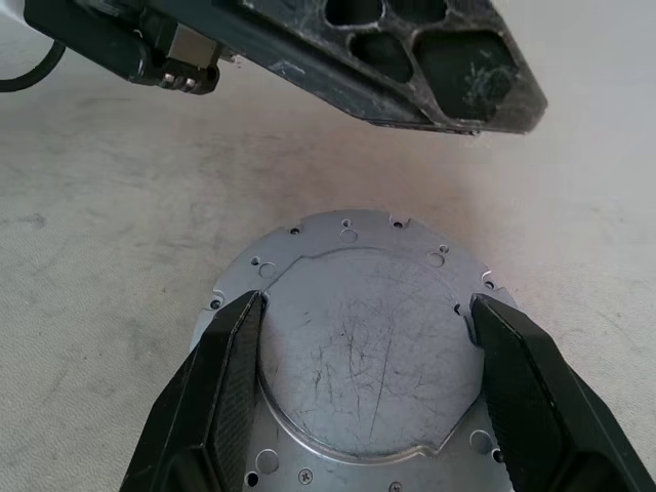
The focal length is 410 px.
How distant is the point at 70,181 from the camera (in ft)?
0.50

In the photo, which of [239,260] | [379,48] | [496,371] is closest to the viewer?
[379,48]

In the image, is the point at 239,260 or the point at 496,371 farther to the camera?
the point at 239,260

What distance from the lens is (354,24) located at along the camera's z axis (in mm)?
62

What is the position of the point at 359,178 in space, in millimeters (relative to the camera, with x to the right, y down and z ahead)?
(14, -26, 161)

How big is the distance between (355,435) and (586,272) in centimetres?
11.0

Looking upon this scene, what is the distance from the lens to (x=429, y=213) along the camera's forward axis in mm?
153

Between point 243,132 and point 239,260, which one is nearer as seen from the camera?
point 239,260

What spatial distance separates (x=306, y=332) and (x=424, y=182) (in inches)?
3.54

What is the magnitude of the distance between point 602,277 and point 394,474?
0.11 m

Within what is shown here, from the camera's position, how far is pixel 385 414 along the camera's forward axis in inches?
3.43

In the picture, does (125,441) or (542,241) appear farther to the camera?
(542,241)

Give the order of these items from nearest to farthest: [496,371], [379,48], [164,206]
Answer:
[379,48]
[496,371]
[164,206]

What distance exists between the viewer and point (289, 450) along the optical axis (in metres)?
0.08

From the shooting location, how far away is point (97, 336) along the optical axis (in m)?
0.12

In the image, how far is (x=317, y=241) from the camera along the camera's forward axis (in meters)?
0.11

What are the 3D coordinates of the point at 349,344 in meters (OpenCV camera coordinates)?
(0.006, 0.024, 0.095)

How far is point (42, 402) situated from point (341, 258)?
0.301 ft

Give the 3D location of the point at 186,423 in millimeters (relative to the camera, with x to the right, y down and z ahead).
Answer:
(-22, 29, 65)

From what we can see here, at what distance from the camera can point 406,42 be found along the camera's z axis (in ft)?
0.21

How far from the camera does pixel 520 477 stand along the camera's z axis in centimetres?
7.5

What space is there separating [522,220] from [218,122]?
0.13 meters

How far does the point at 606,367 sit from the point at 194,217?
0.474 feet
